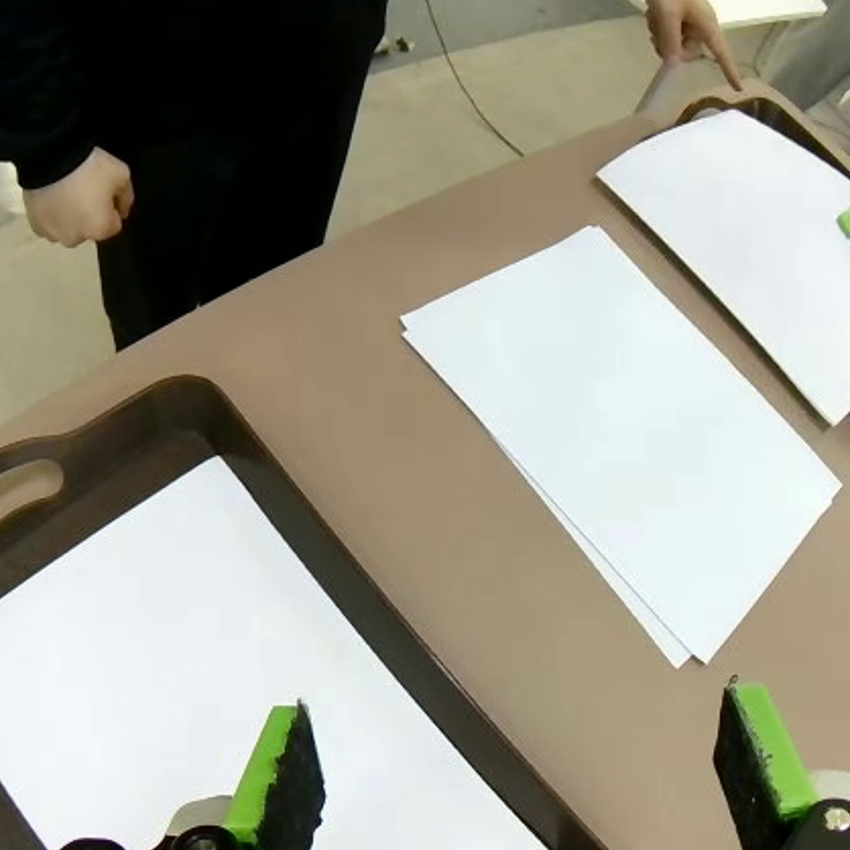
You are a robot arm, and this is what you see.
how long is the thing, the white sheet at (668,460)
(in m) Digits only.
0.301
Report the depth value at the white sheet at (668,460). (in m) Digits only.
0.506
